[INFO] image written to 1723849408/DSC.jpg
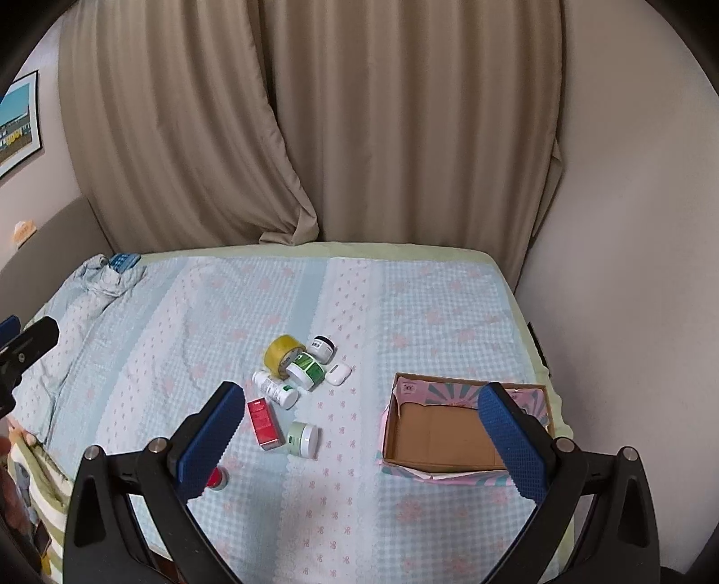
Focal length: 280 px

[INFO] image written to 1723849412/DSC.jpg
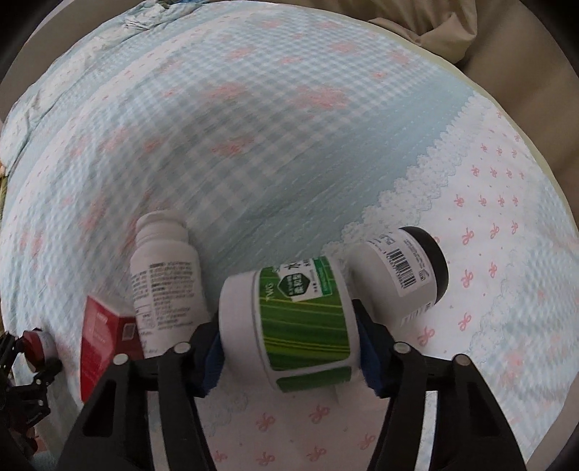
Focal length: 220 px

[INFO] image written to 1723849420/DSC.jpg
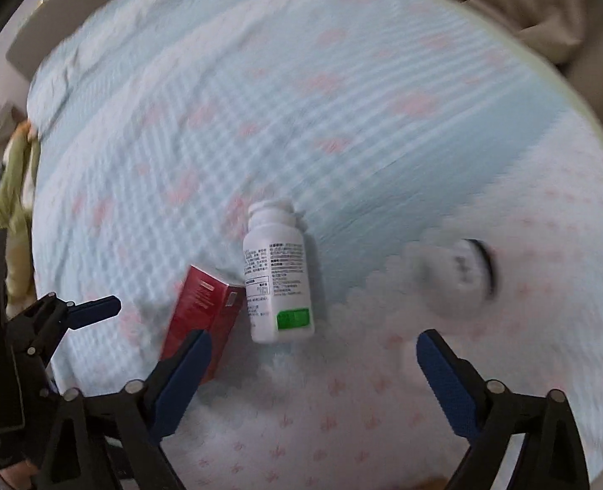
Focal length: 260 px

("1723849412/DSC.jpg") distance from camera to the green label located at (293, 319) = 86 mm
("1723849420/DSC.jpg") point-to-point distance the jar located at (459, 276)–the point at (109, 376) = 369 mm
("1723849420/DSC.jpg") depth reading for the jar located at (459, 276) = 150 mm
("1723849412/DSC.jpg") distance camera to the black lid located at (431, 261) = 98 mm
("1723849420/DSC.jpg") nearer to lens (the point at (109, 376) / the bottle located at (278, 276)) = The bottle located at (278, 276)
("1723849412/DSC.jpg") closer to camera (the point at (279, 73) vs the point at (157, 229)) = The point at (157, 229)
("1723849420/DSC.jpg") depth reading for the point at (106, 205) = 272 mm
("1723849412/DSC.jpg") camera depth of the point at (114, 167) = 165 mm
